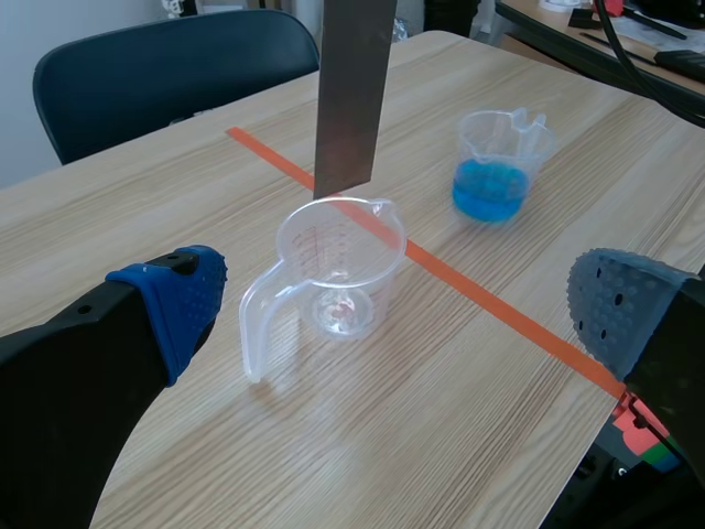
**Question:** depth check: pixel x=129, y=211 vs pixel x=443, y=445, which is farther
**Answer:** Pixel x=129, y=211

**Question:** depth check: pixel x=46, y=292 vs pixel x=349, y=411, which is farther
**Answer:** Pixel x=46, y=292

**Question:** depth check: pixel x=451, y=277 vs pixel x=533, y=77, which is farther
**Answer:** Pixel x=533, y=77

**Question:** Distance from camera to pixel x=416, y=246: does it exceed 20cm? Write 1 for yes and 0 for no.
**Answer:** 1

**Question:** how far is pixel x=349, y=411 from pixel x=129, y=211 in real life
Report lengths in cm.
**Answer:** 33.1cm

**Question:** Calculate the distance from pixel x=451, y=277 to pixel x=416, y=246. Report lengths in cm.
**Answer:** 5.0cm

